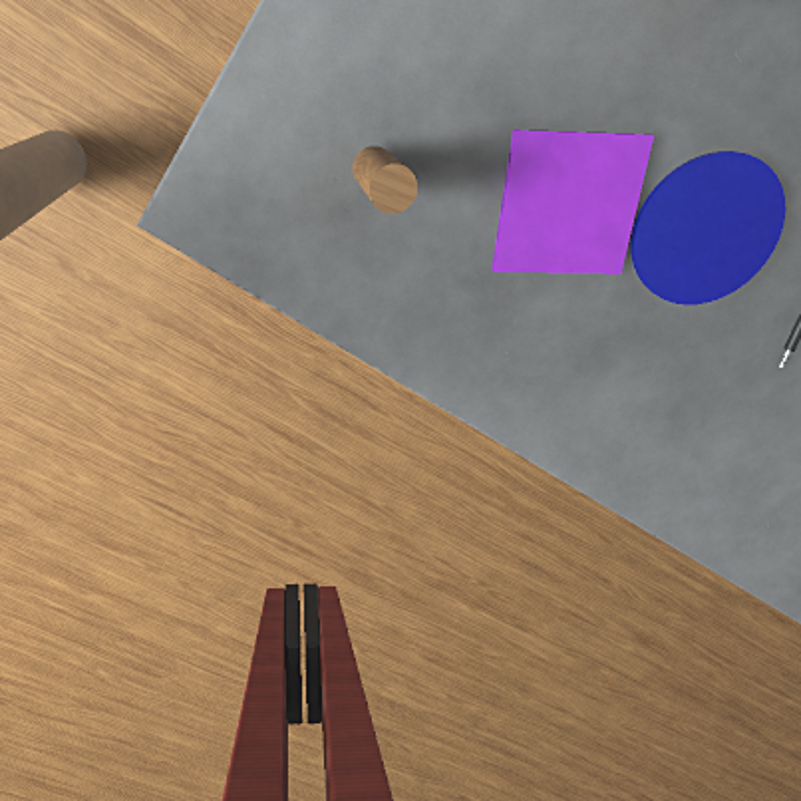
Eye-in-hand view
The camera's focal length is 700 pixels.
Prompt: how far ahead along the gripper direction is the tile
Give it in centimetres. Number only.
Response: 35.9

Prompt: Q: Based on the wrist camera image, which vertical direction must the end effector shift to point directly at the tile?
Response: up

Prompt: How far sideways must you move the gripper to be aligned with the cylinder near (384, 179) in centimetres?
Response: right 4.8

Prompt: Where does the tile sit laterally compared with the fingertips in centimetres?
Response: right 17.7

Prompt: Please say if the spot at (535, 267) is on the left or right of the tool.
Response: right

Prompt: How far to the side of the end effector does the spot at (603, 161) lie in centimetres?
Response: right 19.5

